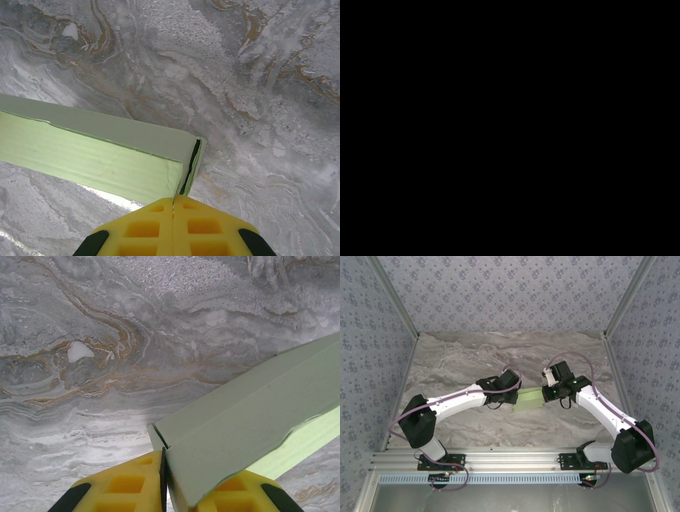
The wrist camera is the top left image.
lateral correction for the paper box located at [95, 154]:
left
